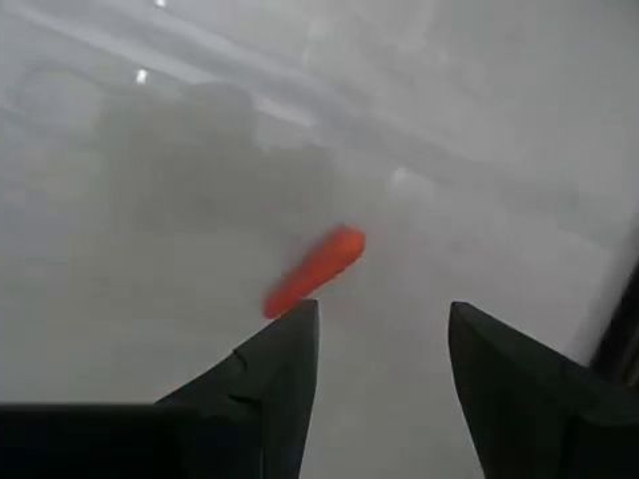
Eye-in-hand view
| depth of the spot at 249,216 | 19.5cm |
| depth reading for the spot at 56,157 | 17.3cm |
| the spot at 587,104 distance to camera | 21.9cm |
